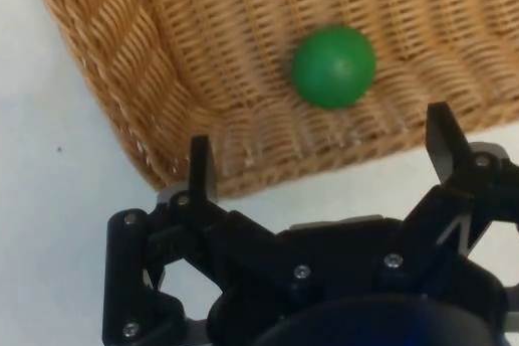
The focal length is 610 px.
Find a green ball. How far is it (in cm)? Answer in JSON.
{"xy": [335, 60], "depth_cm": 30.8}
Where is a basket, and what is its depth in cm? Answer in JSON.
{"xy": [181, 47], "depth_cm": 34.5}
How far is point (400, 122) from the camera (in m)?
0.322
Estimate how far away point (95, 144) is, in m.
0.401
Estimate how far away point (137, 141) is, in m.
0.327
